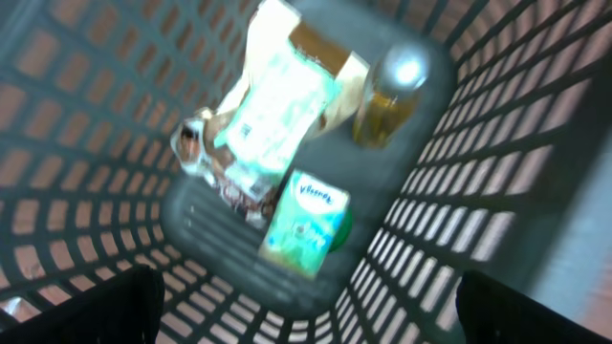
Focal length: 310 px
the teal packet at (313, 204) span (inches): 2.8
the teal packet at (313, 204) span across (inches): 1.9
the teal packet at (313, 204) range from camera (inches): 9.5
